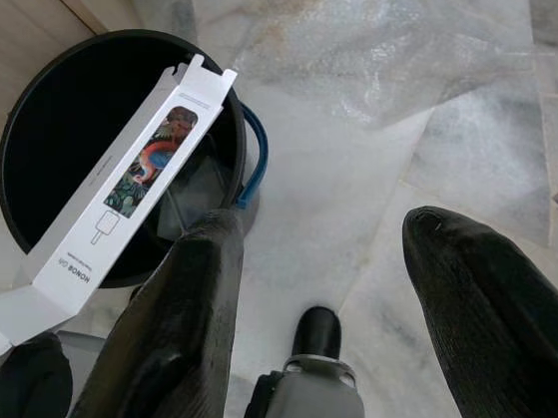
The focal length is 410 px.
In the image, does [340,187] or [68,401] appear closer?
[68,401]

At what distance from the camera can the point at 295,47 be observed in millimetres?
719

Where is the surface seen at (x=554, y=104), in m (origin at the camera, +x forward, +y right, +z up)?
(0.668, 0.449, 0.171)

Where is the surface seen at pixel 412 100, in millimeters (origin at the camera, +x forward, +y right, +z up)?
(691, 227, 186)

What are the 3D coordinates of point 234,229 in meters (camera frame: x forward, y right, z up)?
(0.088, -0.010, -0.005)

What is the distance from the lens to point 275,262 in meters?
0.684

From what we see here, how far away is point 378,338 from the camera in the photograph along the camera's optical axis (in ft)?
2.165

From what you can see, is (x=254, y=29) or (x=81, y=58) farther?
(x=254, y=29)

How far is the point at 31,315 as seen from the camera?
36.6cm

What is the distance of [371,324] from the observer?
66.2 centimetres

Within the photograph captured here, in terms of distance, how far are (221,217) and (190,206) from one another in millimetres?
623

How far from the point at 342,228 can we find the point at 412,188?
0.442 ft

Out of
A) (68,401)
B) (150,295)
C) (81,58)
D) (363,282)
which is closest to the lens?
(150,295)

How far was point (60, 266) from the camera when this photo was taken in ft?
1.336

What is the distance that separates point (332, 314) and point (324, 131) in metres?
0.307

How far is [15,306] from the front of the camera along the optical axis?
14.18 inches

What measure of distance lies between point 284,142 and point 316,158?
63 mm

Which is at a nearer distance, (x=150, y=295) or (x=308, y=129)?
(x=150, y=295)

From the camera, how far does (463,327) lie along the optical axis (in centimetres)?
7.3

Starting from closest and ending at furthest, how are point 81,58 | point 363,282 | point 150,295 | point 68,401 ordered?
point 150,295, point 68,401, point 81,58, point 363,282

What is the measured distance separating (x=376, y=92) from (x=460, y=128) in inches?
5.95

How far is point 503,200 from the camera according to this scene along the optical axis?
2.188 ft

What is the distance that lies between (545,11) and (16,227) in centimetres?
85.4
